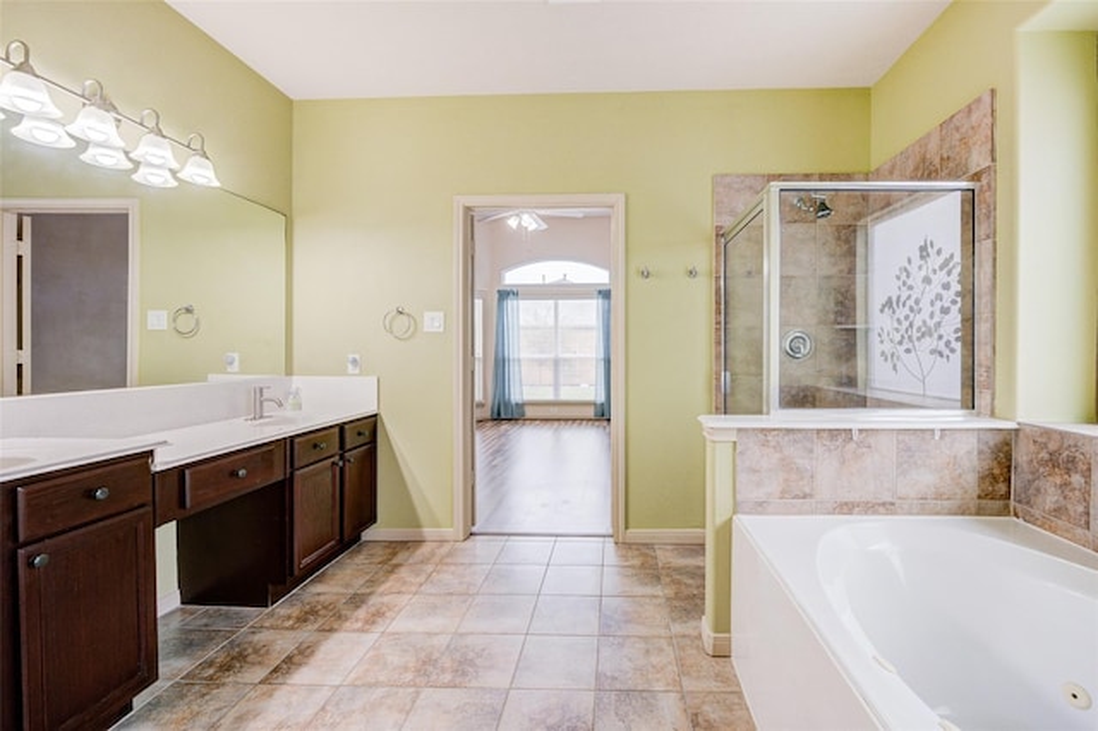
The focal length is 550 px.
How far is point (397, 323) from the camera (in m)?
3.33
